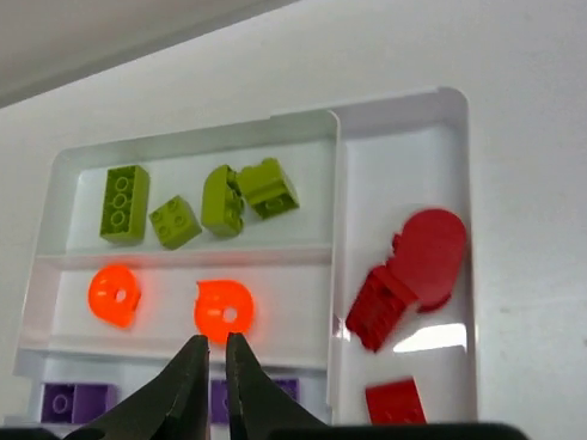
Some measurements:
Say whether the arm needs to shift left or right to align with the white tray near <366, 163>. right
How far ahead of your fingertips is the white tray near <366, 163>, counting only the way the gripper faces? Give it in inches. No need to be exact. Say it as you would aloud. eight inches
